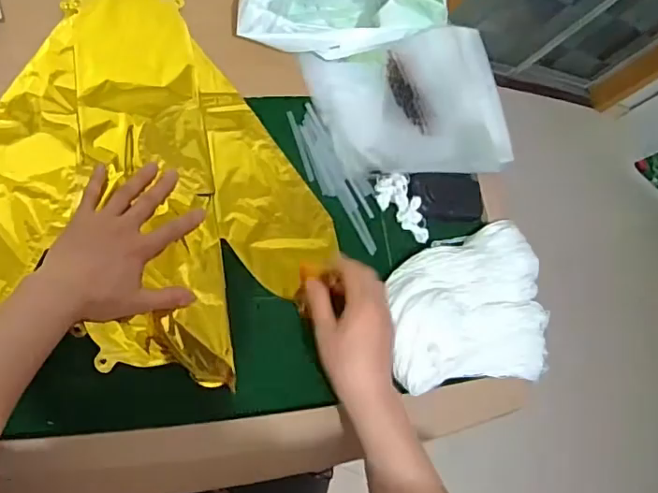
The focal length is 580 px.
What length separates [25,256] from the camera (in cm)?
43.3

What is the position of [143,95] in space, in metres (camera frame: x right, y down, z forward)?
(-0.174, -0.149, 0.524)

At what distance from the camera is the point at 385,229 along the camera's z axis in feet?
2.051

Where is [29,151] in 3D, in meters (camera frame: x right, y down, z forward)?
(-0.264, -0.091, 0.463)

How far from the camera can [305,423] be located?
0.515 metres

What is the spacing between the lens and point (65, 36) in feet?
1.667

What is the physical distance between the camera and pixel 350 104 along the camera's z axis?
2.115 feet

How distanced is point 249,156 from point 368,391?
0.262m

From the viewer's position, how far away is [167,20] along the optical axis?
561 millimetres

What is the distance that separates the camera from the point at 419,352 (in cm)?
53.8

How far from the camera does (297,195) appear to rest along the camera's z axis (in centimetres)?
58.5

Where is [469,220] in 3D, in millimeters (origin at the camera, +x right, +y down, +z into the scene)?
(176, -33, 697)

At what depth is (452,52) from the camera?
2.429 ft
